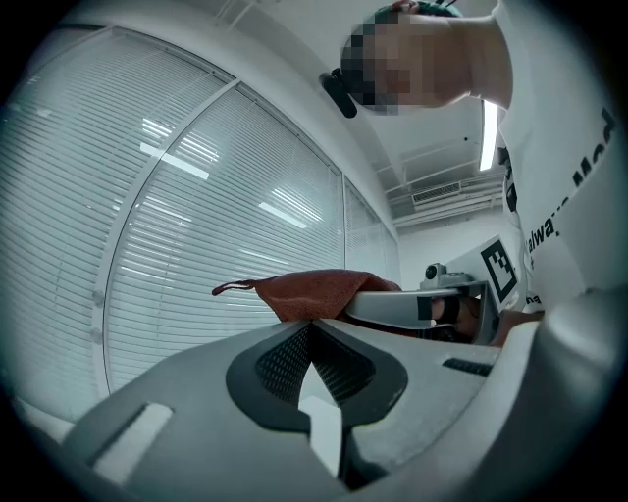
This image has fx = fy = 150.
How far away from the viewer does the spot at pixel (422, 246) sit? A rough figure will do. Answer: about 268 cm
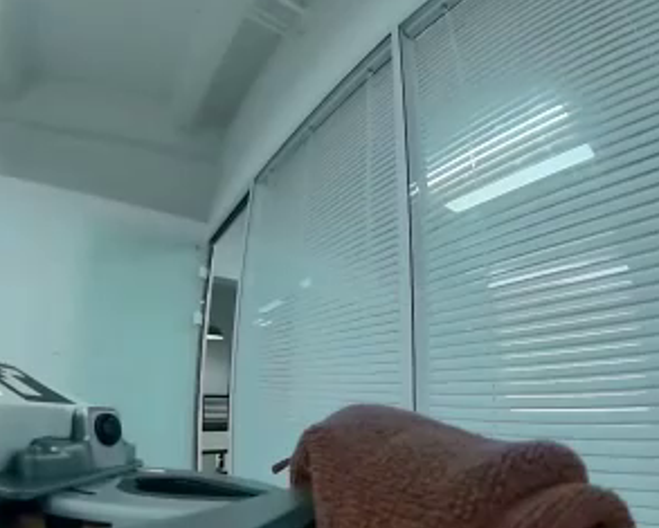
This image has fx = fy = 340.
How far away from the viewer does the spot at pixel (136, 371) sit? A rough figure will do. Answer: about 202 cm
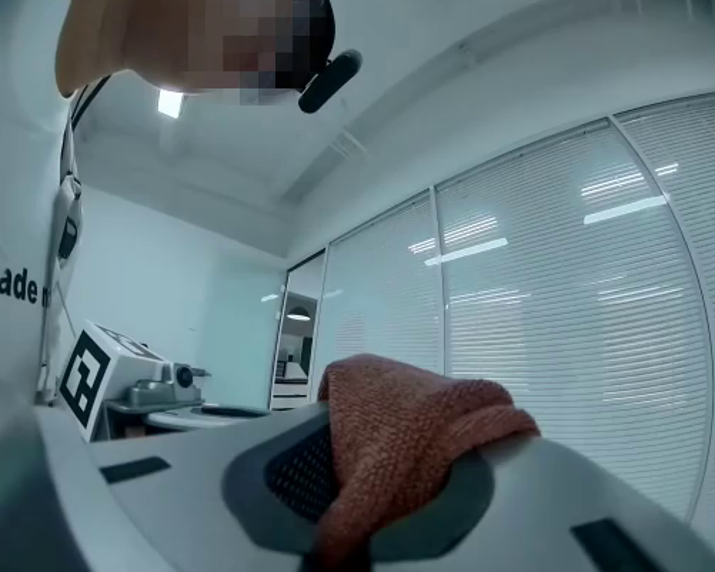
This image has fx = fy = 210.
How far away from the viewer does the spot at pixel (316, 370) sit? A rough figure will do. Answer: about 159 cm
